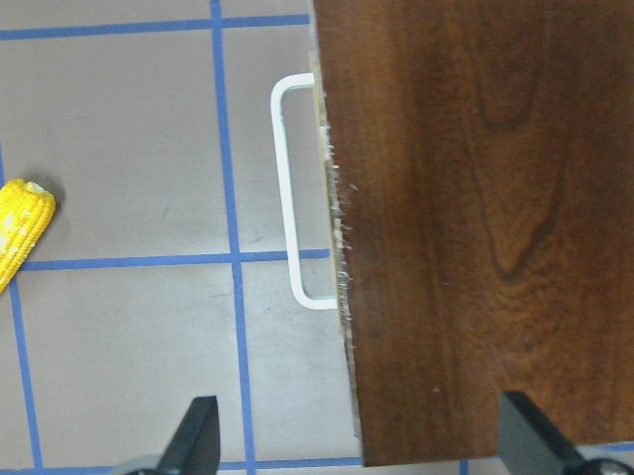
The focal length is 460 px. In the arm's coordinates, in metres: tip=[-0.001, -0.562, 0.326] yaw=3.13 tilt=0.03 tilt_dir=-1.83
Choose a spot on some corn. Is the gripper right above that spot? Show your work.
Corn: pixel (27, 207)
Where the gripper would land: (340, 316)
Error right in the image ≈ -0.297 m
Error up in the image ≈ 0.072 m
Image right, in the arm's axes = (cos(yaw), sin(yaw)) = (cos(3.13), sin(3.13)) = (-1.000, 0.012)
Image up, in the arm's axes = (-sin(yaw), cos(yaw)) = (-0.012, -1.000)
Move = error right × image right + error up × image up = -0.297 × (-1.000, 0.012) + 0.072 × (-0.012, -1.000) = (0.296, -0.076) m
Goal = tip + move = (-0.001, -0.562) + (0.296, -0.076) = (0.295, -0.638) m
Distance to move = √(0.296² + (-0.076)²) = 0.306 m
Lined up (within 0.02 m)? 0.306 ≥ 0.02, so no
